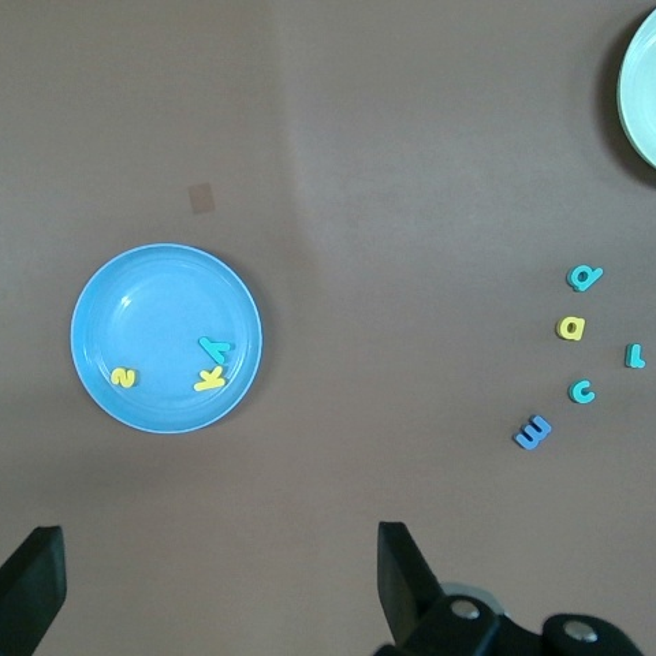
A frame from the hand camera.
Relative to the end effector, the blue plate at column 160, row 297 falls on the left.
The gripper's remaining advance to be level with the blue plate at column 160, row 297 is 407 mm.
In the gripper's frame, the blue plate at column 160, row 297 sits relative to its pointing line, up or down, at 66 mm up.
